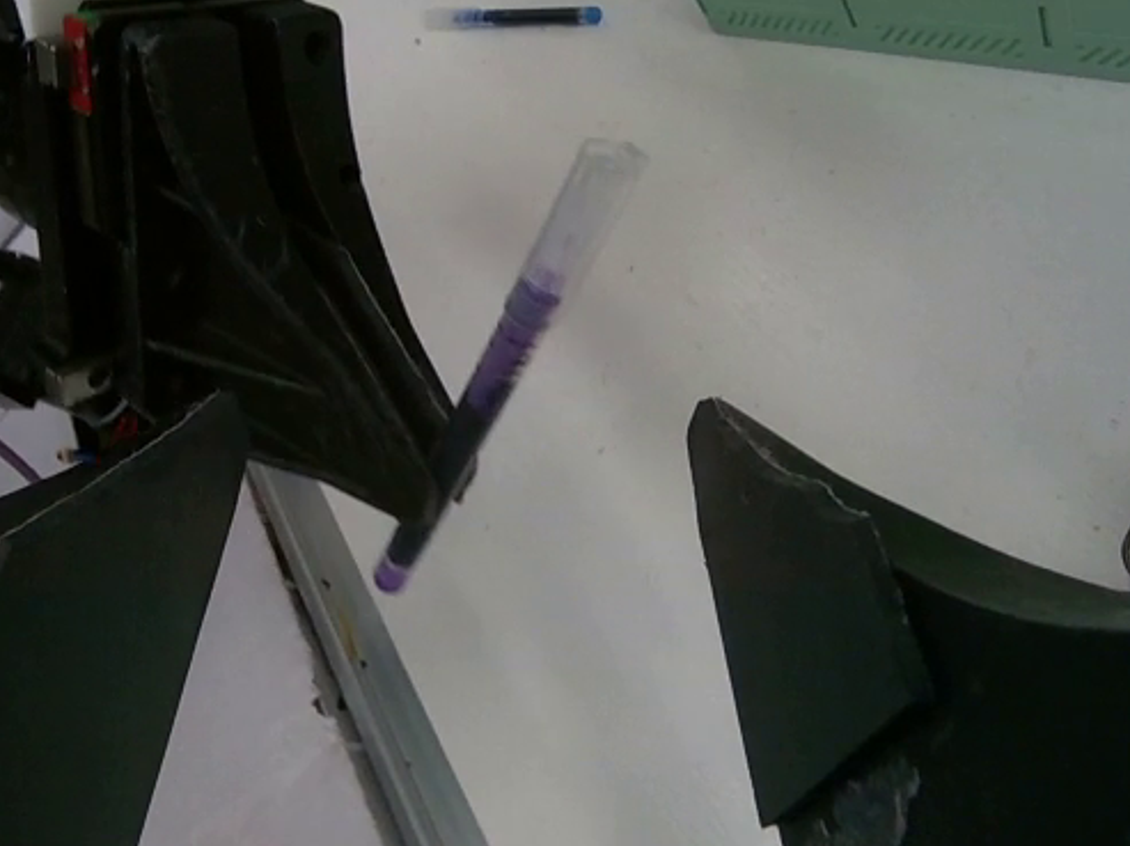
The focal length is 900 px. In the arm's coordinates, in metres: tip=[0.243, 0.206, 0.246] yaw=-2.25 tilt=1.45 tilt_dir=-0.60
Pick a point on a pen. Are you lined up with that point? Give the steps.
Pen: at (535, 292)
Going straight down, the gripper lands at: (825, 650)
Error right in the image ≈ 0.005 m, after correcting for the viewing angle (in raw pixels, the point is left of the landing spot)
Error up in the image ≈ 0.030 m
Image right, in the arm's axes = (cos(yaw), sin(yaw)) = (cos(-2.25), sin(-2.25)) = (-0.628, -0.778)
Image up, in the arm's axes = (-sin(yaw), cos(yaw)) = (0.778, -0.628)
Move = error right * image right + error up * image up = 0.005 * (-0.628, -0.778) + 0.030 * (0.778, -0.628) = (0.020, -0.023) m
Goal = tip + move = (0.243, 0.206) + (0.020, -0.023) = (0.263, 0.183) m
Distance to move = sqrt(0.020^2 + (-0.023)^2) = 0.030 m
Lined up (within 0.02 m)? 0.030 >= 0.02, so no
